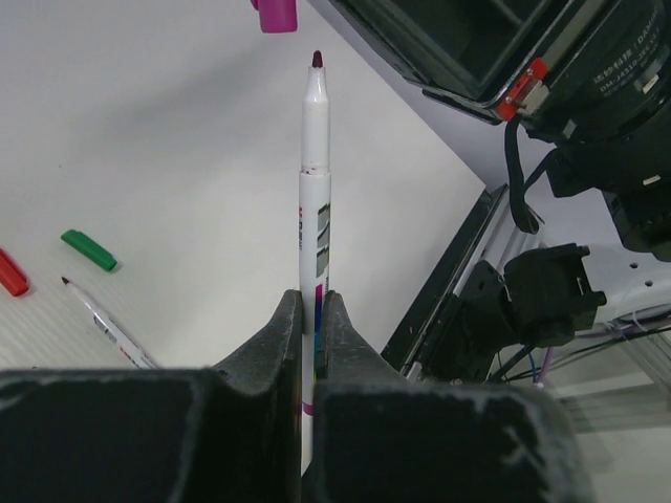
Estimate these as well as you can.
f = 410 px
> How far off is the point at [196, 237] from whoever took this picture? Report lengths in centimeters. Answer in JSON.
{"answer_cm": 36.8}
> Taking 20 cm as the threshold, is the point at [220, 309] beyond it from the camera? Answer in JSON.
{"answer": true}
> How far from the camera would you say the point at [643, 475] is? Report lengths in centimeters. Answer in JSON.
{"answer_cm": 88.1}
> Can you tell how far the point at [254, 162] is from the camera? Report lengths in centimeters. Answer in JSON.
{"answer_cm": 43.7}
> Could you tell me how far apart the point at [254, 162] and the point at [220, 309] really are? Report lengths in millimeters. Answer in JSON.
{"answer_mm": 169}
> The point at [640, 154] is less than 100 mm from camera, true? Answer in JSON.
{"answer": false}
